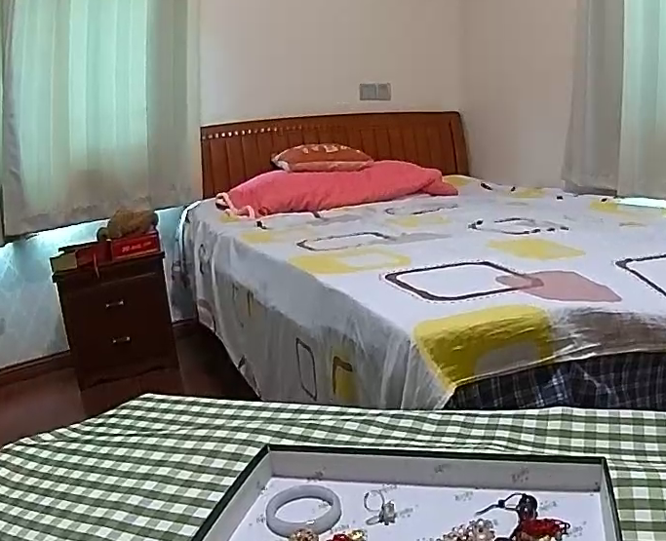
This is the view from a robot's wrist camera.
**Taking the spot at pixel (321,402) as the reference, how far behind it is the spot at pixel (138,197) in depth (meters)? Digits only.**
1.46

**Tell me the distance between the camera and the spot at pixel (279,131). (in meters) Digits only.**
2.79

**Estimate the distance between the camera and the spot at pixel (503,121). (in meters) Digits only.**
2.84

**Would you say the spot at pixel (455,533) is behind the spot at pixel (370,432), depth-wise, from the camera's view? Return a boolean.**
false

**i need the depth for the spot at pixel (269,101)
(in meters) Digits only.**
2.82

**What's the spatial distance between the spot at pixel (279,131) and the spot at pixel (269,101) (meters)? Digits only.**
0.17

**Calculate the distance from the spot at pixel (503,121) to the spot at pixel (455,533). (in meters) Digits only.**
2.67

